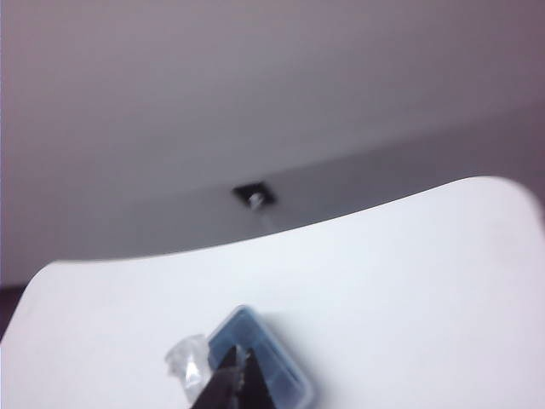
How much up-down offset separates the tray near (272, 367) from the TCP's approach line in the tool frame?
Down by 21.6 cm

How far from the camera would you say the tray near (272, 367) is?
33.8 cm

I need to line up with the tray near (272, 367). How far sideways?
Right by 0.2 cm

